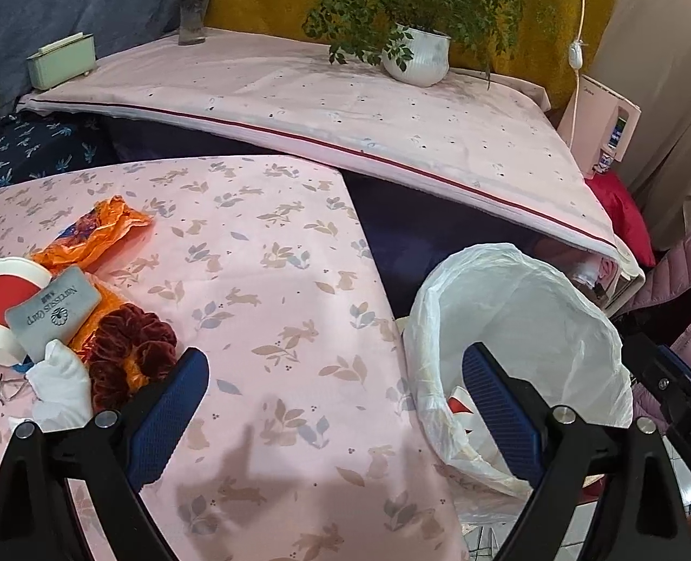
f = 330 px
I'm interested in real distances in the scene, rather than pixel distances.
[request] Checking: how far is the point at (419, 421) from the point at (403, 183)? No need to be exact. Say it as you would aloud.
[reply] Thirty centimetres.
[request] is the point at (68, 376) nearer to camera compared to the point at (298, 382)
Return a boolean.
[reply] True
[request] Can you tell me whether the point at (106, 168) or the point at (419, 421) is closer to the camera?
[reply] The point at (419, 421).
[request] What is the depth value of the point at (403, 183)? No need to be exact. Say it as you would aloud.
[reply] Forty-two centimetres.
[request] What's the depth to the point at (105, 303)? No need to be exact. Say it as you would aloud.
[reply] Twenty-one centimetres.
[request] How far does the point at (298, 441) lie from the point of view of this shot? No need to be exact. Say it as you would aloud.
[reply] Twenty centimetres.
